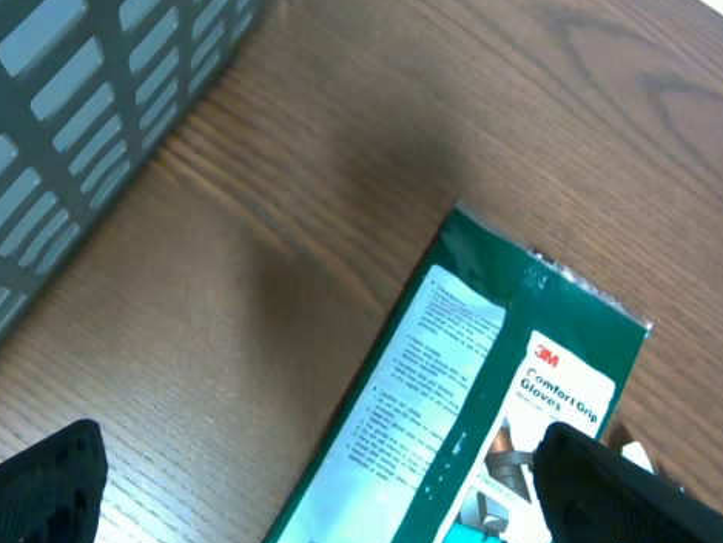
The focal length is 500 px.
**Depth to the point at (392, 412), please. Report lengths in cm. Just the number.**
26.3

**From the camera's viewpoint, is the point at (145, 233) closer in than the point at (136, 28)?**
No.

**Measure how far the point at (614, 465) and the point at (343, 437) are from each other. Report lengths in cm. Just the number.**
19.1

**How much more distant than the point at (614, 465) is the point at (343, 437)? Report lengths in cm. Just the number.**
17.6

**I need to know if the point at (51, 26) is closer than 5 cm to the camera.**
No.

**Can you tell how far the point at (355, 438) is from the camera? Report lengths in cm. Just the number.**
25.5

